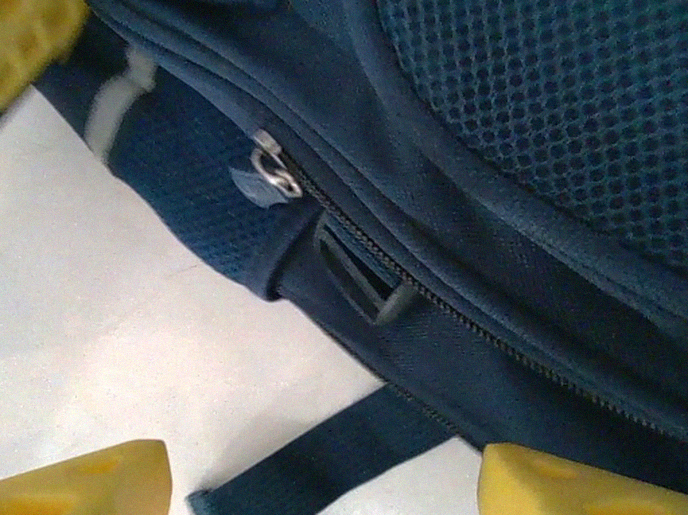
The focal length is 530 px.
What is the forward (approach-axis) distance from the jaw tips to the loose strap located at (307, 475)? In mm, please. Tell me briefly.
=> 66 millimetres forward.
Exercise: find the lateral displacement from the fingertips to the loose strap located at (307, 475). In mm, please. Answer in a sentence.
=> It comes to 6 millimetres left.
